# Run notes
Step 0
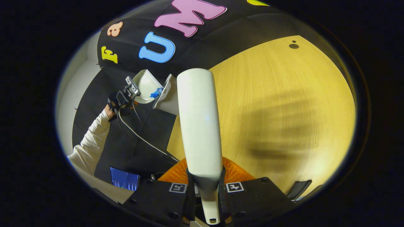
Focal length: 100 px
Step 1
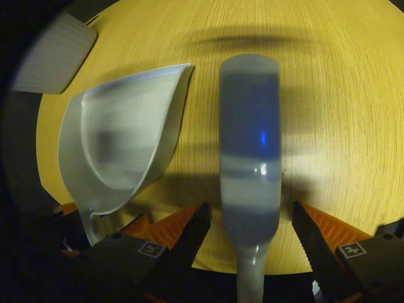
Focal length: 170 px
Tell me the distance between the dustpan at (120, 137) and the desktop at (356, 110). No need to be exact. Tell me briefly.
As the crow flies, the dustpan at (120, 137) to the desktop at (356, 110) is 25 cm.
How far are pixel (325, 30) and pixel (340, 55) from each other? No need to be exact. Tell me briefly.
In the real scene, pixel (325, 30) and pixel (340, 55) are separated by 4 cm, point to point.
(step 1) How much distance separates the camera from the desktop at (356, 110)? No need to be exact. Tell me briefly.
Looking through the camera, the desktop at (356, 110) is about 10 cm away.
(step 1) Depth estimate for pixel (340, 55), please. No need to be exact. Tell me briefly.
The range from the camera to pixel (340, 55) is 10 cm.
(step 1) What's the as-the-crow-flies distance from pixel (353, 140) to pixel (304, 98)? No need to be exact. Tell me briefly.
The distance separating pixel (353, 140) and pixel (304, 98) is roughly 6 cm.
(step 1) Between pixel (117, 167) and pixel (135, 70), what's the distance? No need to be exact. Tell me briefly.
Between pixel (117, 167) and pixel (135, 70), the distance is 13 cm.
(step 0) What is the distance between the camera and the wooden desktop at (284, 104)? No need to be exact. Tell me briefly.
From where the picture was taken, the wooden desktop at (284, 104) is about 22 cm away.
